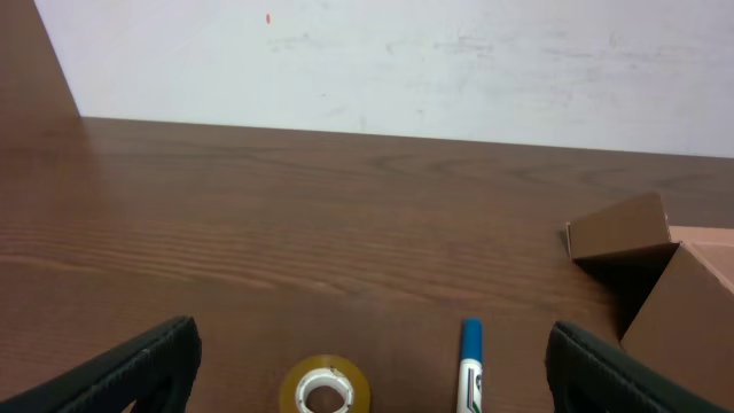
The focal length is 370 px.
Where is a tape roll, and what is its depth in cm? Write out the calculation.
Pixel: (327, 371)
Edges: (282, 383), (367, 383)
Apparent size = 367 - 282 = 85 px
True size ≈ 5.3 cm
Distance from the camera = focal length · true size / apparent size = 370 · 5.3 / 85 = 23.1 cm
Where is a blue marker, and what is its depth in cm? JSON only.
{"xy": [470, 366], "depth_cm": 24.8}
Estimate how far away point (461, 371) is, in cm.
24.9
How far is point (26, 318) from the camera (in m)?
0.289
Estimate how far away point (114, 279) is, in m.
0.327
